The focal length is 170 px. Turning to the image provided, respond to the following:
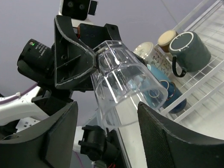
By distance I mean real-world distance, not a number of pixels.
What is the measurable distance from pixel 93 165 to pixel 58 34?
0.523 meters

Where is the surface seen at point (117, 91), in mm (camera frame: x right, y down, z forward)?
(5, 6, 150)

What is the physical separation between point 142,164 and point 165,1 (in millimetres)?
569

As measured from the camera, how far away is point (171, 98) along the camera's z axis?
1.367ft

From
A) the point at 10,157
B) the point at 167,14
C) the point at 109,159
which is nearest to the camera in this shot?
the point at 10,157

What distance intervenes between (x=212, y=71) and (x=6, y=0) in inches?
25.08

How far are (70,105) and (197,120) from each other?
0.418m

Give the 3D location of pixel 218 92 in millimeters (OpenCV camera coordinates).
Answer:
(283, 23, 452)

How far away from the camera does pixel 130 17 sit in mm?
637

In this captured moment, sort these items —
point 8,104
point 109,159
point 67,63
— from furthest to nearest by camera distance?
1. point 109,159
2. point 8,104
3. point 67,63

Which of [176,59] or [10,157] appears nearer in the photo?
[10,157]

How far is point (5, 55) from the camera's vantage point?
620 millimetres

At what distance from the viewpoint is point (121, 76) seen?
0.157 meters

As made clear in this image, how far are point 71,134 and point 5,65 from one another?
0.652m

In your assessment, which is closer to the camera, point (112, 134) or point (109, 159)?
point (109, 159)

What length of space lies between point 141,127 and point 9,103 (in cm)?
39.2

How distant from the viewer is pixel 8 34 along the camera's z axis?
0.585 metres

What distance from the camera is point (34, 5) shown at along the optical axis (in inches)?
21.89

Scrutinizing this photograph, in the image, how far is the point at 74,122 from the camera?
131 millimetres

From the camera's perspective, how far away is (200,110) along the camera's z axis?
46.0 cm

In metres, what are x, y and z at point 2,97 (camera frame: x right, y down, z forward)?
(-0.290, 0.037, 0.436)

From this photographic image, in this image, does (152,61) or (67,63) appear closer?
(67,63)

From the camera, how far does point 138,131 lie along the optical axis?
0.570 metres
